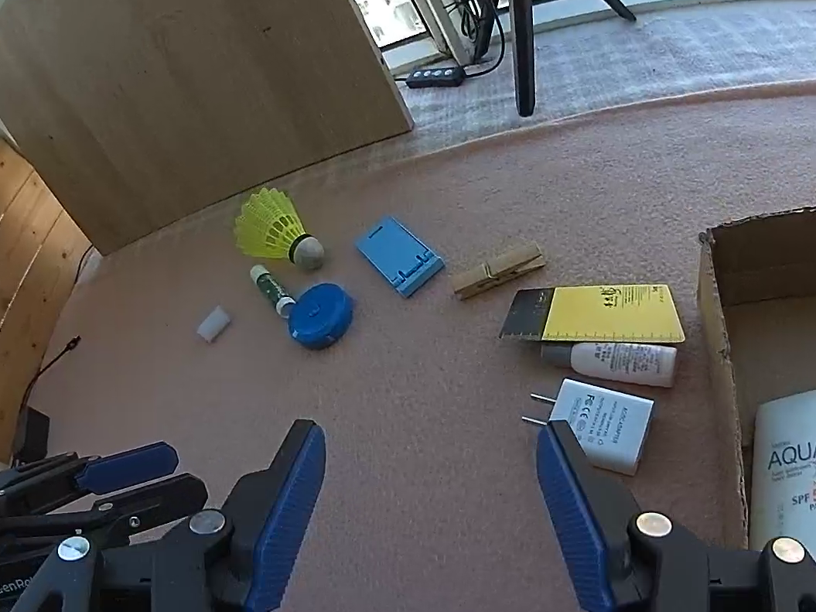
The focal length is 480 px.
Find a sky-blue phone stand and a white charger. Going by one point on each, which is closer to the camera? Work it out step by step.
Sky-blue phone stand: at (399, 256), depth ≈ 34.0 cm
White charger: at (600, 424), depth ≈ 20.5 cm
Comparison: 20.5 < 34.0
Answer: white charger
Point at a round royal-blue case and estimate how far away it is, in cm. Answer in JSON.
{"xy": [321, 316], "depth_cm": 32.9}
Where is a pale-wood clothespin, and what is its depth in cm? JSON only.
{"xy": [499, 271], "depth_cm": 28.8}
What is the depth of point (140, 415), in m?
0.38
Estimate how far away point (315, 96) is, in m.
0.42
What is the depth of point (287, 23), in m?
0.36
